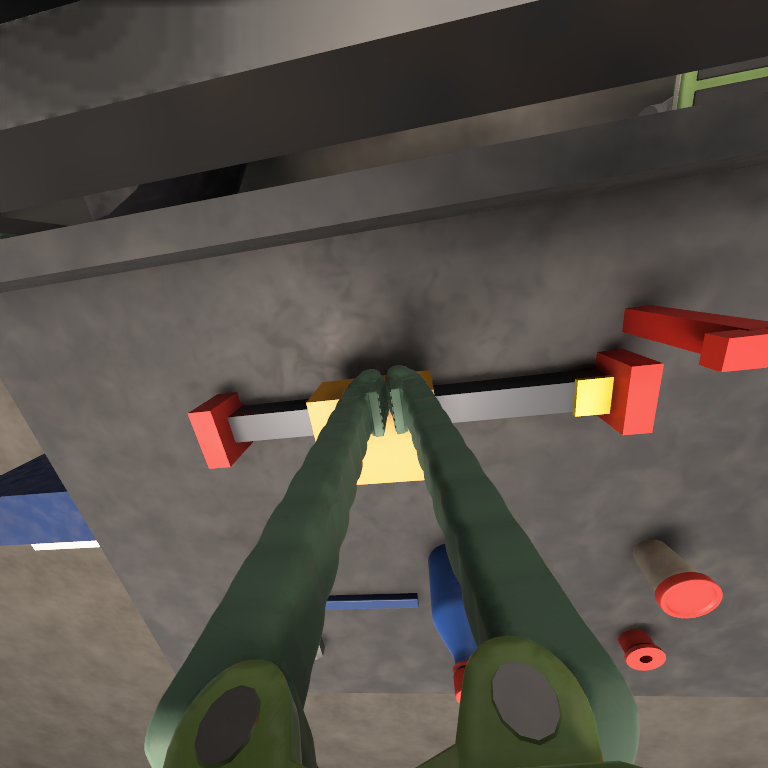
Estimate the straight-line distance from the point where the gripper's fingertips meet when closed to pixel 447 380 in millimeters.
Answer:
108

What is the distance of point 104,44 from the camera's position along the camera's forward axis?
0.380 ft

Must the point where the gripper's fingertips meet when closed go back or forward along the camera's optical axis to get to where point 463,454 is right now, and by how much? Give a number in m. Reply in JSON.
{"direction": "back", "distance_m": 0.118}

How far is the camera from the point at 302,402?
0.330 metres

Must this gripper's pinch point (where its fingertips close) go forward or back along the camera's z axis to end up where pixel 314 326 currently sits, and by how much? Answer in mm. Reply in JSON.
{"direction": "forward", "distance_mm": 76}

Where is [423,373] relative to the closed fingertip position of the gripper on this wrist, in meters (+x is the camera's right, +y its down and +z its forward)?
(0.034, -0.018, 0.046)

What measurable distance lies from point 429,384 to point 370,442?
0.070m

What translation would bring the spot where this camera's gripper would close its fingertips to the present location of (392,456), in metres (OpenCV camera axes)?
(0.005, 0.054, 0.029)

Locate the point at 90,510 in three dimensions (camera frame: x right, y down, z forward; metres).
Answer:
(-0.404, 0.174, 0.421)

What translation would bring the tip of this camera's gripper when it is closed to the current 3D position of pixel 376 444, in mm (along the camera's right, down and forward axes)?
(-9, 43, 26)

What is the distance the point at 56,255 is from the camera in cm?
24.4

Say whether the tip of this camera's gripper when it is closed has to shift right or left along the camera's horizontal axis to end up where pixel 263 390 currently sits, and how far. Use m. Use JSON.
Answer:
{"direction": "left", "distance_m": 0.136}

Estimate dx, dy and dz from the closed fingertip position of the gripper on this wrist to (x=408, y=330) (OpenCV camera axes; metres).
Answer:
(0.022, -0.062, 0.071)

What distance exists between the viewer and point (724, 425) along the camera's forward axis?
314mm

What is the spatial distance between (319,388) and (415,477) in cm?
11.7

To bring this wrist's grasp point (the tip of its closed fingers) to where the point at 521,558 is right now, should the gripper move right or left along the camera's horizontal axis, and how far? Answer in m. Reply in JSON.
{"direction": "right", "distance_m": 0.029}

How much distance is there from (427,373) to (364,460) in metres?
0.095

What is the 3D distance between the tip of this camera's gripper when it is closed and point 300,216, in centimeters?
14.5

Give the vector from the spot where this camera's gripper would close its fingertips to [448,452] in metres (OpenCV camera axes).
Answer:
(0.023, 0.018, -0.115)

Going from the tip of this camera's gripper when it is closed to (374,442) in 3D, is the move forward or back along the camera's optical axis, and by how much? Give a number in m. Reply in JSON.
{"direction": "forward", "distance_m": 0.026}
